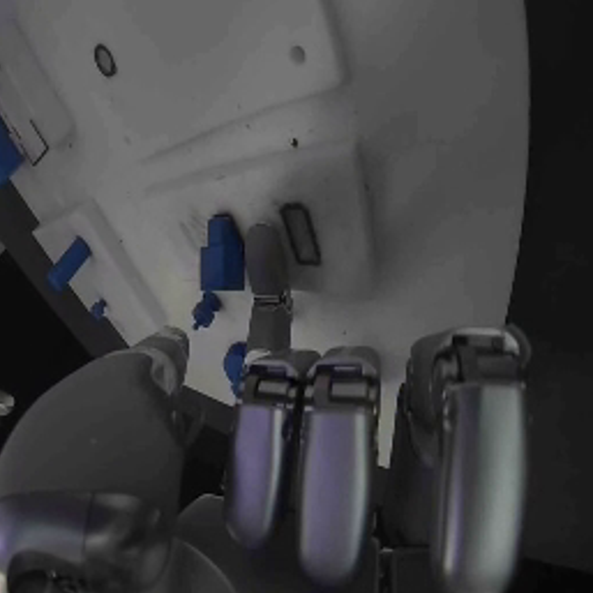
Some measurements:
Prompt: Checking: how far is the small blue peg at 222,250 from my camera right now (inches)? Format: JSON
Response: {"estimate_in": 4.8}

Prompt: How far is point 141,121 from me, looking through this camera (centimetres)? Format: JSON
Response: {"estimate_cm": 11.3}

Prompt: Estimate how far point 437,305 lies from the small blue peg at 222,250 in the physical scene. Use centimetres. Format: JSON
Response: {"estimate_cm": 8.7}

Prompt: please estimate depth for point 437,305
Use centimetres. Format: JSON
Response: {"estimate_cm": 12.1}

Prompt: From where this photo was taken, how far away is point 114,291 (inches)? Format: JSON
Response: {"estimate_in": 8.9}

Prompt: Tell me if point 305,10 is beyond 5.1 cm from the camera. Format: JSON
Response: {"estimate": true}

